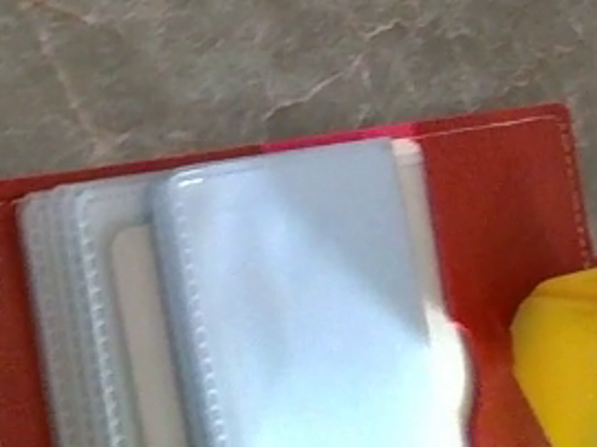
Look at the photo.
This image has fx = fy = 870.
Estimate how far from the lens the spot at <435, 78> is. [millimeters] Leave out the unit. 189
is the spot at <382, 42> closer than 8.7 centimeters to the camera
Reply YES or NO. NO
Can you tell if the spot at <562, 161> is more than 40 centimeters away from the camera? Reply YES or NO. NO
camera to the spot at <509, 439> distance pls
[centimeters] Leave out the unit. 18.5
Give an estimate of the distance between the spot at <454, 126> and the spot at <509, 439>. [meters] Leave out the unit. 0.068
